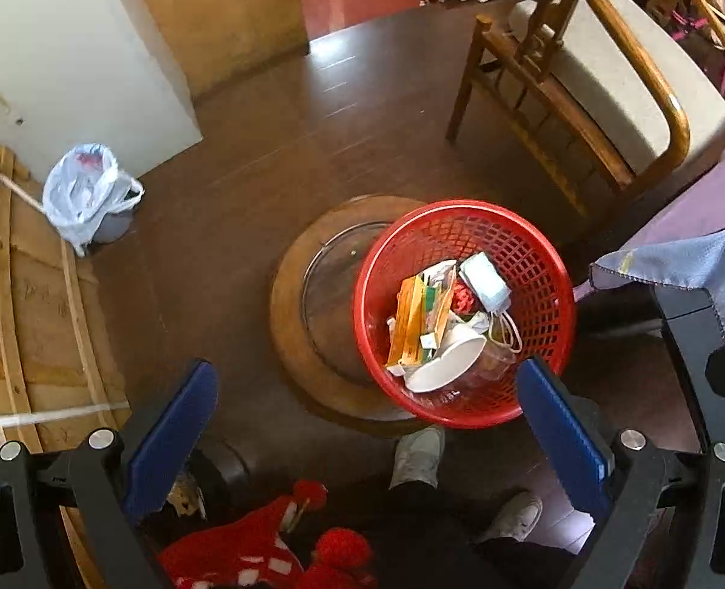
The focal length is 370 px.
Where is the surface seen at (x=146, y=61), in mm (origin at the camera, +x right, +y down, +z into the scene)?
(-535, -551, 665)

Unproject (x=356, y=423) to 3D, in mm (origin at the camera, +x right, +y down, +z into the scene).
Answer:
(-8, 178, 493)

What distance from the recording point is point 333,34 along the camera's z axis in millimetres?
1212

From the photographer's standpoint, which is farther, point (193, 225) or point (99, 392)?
point (193, 225)

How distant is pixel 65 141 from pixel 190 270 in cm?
52.6

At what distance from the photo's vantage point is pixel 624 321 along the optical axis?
0.311 m

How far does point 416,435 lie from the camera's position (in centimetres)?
79.3

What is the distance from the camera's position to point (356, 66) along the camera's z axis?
44.31 inches

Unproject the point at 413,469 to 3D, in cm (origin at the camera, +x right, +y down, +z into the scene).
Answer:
(10.6, 37.8, 73.6)

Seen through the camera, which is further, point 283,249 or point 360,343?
point 283,249

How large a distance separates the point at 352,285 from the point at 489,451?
1.937ft

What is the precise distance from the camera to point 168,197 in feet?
3.249

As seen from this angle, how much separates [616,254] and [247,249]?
0.868 meters

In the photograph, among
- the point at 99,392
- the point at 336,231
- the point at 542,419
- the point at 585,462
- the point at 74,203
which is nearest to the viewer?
the point at 585,462

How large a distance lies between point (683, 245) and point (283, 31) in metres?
1.482

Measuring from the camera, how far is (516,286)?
1.314 feet

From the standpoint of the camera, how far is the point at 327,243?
0.532 metres

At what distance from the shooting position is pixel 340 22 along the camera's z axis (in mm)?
1379

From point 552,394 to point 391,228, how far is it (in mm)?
262

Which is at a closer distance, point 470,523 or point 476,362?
point 476,362

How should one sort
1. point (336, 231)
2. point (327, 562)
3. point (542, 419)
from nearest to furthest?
point (542, 419) < point (327, 562) < point (336, 231)

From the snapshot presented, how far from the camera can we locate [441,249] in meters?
0.415

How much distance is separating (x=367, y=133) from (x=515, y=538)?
1.150 m
